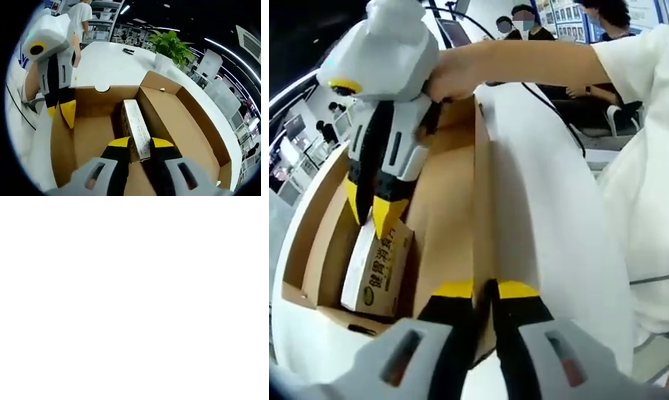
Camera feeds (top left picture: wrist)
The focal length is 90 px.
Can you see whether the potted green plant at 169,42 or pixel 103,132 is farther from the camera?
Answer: That would be the potted green plant at 169,42.
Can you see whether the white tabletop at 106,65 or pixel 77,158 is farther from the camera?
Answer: That would be the white tabletop at 106,65.
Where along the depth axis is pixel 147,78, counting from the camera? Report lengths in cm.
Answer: Looks like 17.8 centimetres.
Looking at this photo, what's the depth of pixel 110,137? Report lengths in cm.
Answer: I'd estimate 16.6 centimetres.
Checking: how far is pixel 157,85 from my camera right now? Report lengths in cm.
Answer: Close to 20.4 centimetres.
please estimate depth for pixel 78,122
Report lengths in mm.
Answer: Maybe 160 millimetres.
